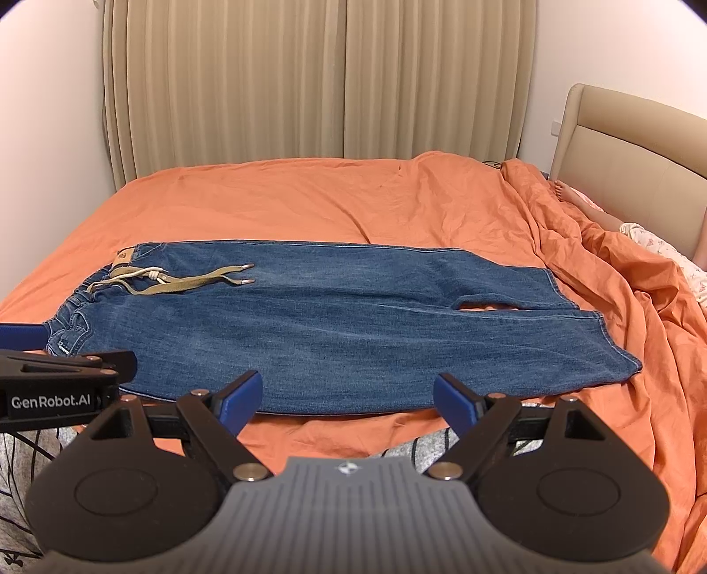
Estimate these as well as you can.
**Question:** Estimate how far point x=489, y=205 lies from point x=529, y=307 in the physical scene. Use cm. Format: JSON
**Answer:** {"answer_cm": 45}

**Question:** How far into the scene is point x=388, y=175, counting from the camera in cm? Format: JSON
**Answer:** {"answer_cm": 106}

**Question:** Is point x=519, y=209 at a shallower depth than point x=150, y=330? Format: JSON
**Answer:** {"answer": false}

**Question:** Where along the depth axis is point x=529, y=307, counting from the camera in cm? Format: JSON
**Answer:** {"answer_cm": 53}

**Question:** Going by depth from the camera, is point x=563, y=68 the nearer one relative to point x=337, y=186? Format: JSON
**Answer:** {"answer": false}

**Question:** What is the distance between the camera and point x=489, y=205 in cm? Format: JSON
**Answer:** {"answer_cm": 87}

